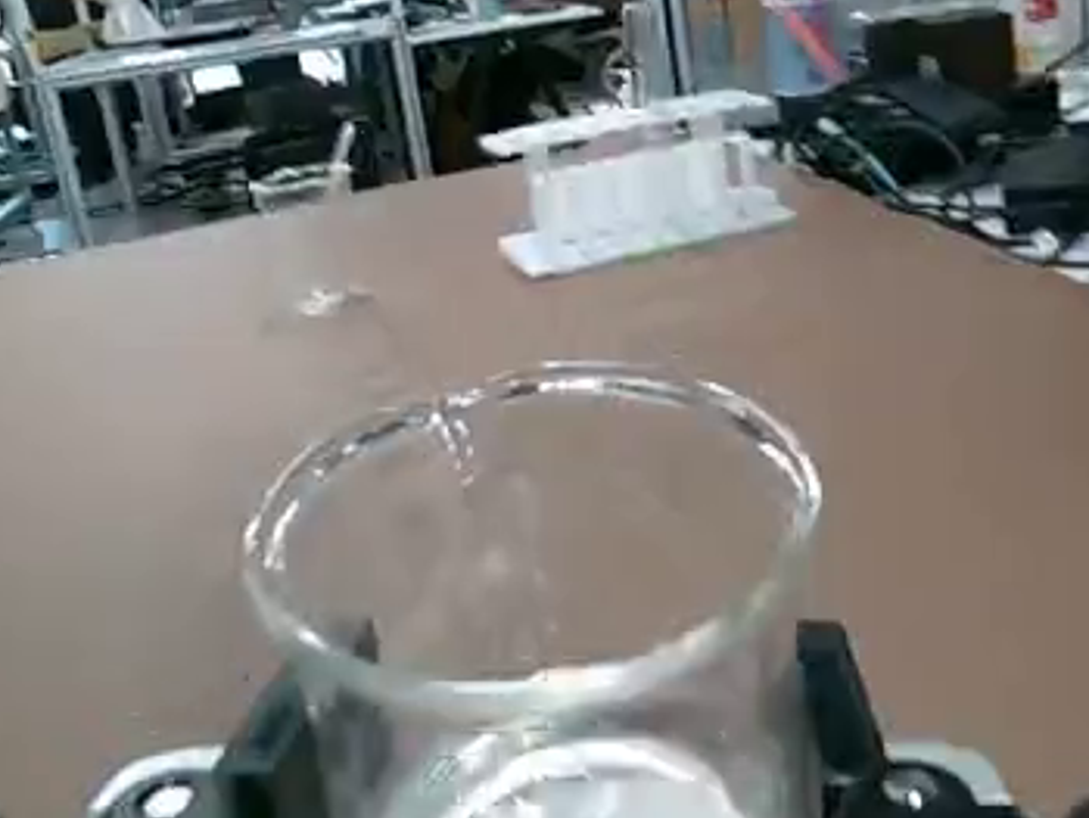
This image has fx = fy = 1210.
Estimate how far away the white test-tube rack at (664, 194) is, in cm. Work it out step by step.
Real span: about 18.4 cm
Edge pixels: (530, 213), (759, 170)
Span in pixels = sqrt((759 - 530)^2 + (213 - 170)^2) = 233 px
Depth = focal length * real span / span in pixels = 1210 * 18.4 / 233 = 95.6 cm
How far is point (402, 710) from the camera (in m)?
0.109
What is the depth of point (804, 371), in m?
0.644
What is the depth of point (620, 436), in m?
0.150
